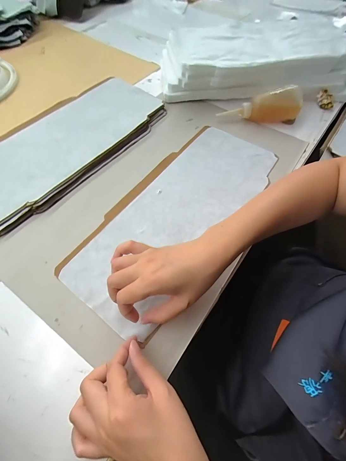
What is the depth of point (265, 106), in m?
0.471
